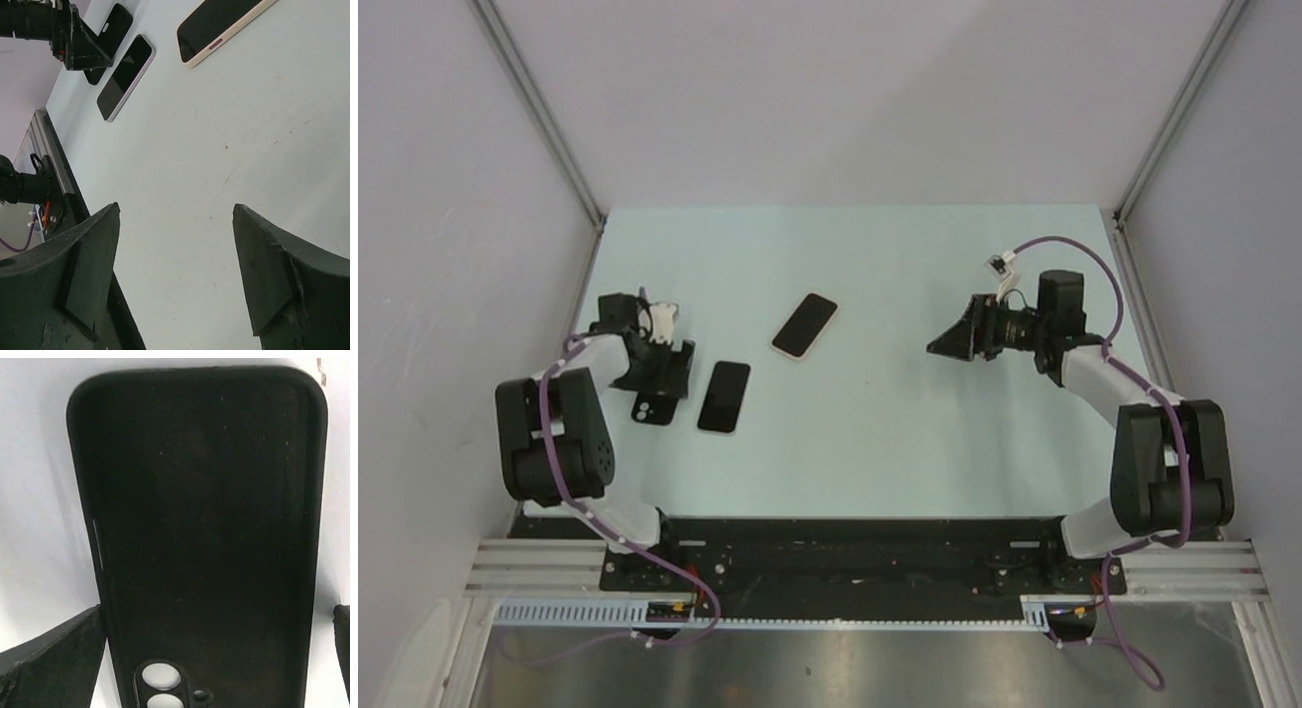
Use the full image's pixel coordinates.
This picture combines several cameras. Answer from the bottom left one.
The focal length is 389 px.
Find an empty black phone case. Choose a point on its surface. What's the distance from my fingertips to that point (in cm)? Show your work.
Where the fingertips would meet: pixel (218, 613), depth ≈ 14.9 cm
Empty black phone case: pixel (200, 554), depth ≈ 12.6 cm
Forward = object depth - fingertip depth = 12.6 - 14.9 = -2.3 cm
Right of the fingertips ≈ -0.6 cm
Down from the fingertips ≈ -2.2 cm
Distance = √(forward² + right² + down²) = √((-2.3)² + (-0.6)² + (-2.2)²) = 3.2 cm
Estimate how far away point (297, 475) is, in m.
0.115
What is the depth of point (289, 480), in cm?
11.5
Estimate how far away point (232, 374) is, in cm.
10.5
